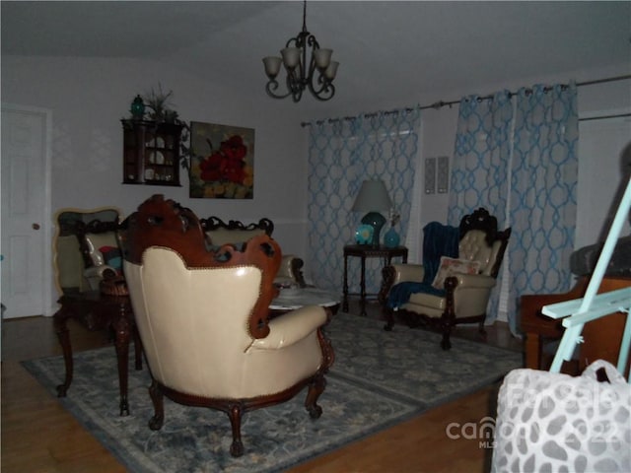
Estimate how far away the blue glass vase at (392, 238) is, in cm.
559.8
